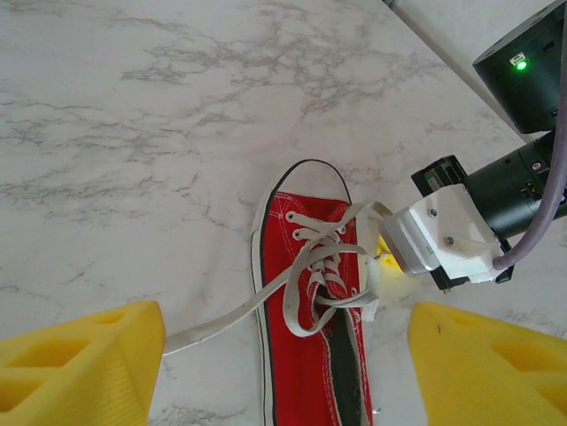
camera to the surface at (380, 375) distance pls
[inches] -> ~10.8 in.
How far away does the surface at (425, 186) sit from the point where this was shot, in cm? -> ~26.7 cm.
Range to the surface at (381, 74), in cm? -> ~53.1 cm.
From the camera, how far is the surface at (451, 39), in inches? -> ~26.3 in.
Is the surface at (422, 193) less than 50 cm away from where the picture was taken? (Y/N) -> Y.
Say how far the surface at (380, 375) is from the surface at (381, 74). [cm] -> ~43.4 cm.
